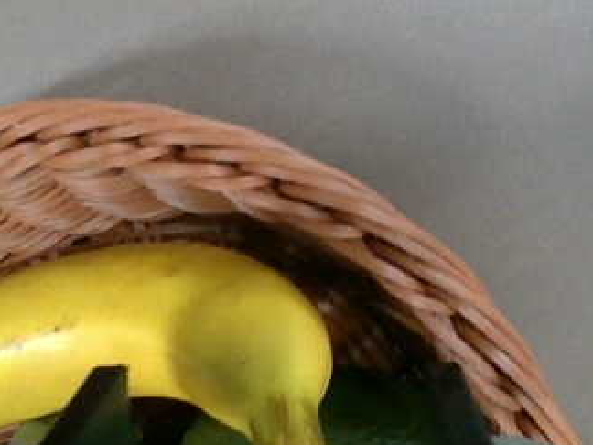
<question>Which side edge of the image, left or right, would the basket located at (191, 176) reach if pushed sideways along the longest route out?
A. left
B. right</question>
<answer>B. right</answer>
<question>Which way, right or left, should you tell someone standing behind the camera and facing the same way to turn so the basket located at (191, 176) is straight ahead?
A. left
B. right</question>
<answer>A. left</answer>
